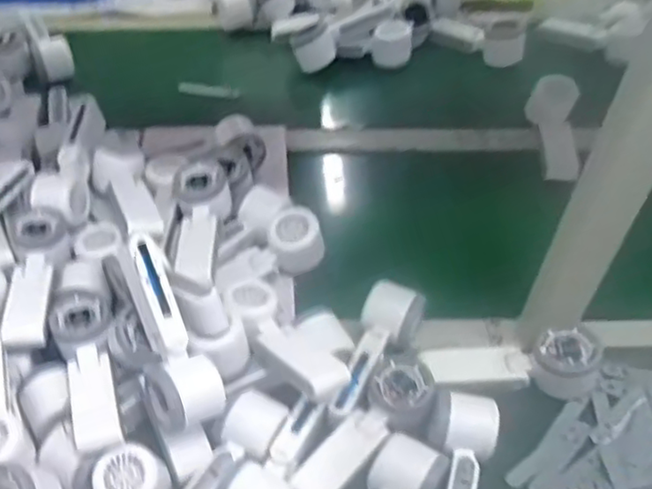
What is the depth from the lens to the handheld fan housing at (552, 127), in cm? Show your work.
Edges: (553, 74), (554, 181)
Real span parallel to the image plane ≈ 14.6 cm
Apparent span = √((554 - 553)² + (181 - 74)²) = 107 px
Focal length ≈ 660 px
Depth = focal length · real span / apparent span = 660 · 14.6 / 107 = 90.1 cm
